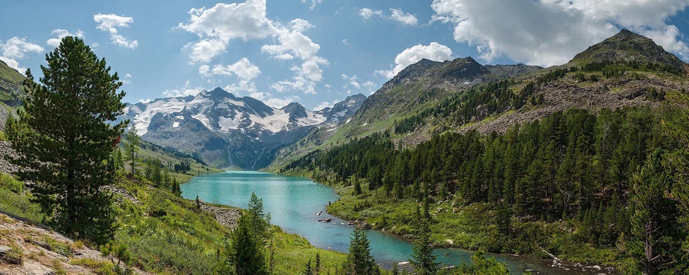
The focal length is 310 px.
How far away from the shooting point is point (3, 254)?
9.71m

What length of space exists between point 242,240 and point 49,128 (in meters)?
13.2

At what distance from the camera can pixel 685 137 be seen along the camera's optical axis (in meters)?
21.6

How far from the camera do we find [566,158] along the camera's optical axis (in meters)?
63.8

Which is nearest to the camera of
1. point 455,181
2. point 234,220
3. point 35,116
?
point 35,116

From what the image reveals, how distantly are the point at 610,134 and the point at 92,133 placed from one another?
90.9 meters

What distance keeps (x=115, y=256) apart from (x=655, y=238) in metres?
39.6

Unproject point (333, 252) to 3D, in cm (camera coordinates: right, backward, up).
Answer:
(-175, -5022, -1846)

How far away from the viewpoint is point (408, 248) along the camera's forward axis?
53.9m

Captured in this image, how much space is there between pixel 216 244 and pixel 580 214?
55480 mm

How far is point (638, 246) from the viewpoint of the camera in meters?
27.3

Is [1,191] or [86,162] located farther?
[1,191]

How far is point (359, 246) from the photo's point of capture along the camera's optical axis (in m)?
32.2

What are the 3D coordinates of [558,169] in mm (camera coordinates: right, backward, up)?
(39052, -57250, -5860)

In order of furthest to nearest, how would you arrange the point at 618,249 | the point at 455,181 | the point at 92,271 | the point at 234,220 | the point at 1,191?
the point at 455,181, the point at 234,220, the point at 618,249, the point at 1,191, the point at 92,271

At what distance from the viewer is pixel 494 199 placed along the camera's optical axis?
209ft

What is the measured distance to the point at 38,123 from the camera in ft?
56.5

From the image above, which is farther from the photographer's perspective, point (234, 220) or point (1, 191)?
point (234, 220)

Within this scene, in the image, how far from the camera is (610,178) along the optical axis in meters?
51.5

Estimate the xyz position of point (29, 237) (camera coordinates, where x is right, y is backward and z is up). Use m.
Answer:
(-12.62, -12.56, -4.03)

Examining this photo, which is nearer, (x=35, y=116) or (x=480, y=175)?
(x=35, y=116)

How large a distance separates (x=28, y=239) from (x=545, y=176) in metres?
70.3

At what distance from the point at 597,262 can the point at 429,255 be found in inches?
1139
